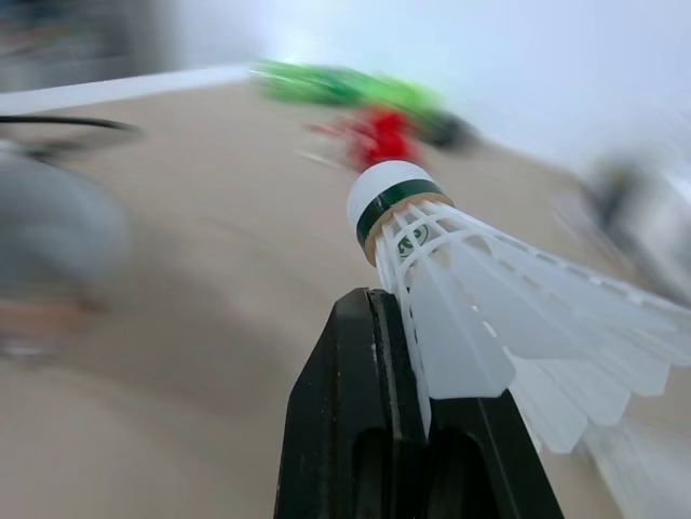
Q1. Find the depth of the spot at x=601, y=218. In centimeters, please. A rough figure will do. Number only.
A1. 50

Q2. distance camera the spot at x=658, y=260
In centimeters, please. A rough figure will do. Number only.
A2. 42

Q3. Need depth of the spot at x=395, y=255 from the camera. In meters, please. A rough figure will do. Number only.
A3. 0.09

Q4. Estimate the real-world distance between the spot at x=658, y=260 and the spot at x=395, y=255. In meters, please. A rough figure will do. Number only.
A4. 0.45

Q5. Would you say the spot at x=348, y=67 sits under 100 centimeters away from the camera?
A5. Yes

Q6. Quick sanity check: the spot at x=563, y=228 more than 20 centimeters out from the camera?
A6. Yes

